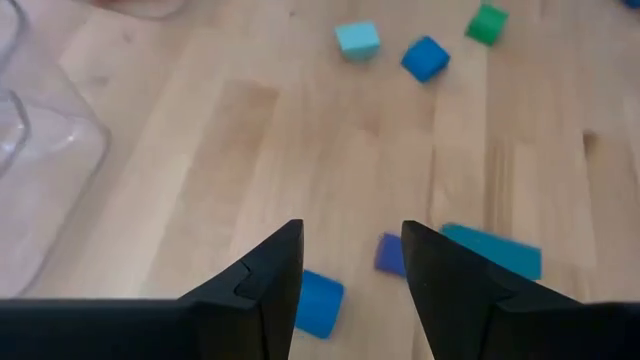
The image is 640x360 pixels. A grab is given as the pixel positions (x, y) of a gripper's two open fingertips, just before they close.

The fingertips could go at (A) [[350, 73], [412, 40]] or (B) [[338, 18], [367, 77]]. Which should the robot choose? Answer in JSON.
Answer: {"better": "B", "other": "slips"}

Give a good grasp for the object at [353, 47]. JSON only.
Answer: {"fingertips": [[314, 56], [393, 38]]}

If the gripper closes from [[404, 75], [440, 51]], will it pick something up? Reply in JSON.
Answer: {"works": true}

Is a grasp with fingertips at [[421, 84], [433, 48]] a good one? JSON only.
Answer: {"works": true}

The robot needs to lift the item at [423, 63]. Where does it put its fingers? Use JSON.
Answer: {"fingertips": [[392, 56], [458, 67]]}

